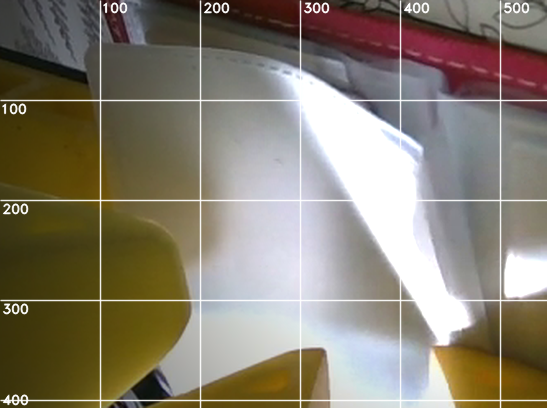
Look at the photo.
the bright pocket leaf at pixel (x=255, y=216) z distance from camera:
11 centimetres
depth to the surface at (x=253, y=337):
13 centimetres
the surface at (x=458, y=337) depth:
9 centimetres
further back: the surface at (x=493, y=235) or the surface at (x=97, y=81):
the surface at (x=97, y=81)
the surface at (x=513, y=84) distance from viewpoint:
6 centimetres
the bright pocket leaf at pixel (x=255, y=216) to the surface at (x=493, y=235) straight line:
4 centimetres
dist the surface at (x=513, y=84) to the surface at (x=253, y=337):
8 centimetres
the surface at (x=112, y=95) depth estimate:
10 centimetres
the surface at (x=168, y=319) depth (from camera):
8 centimetres
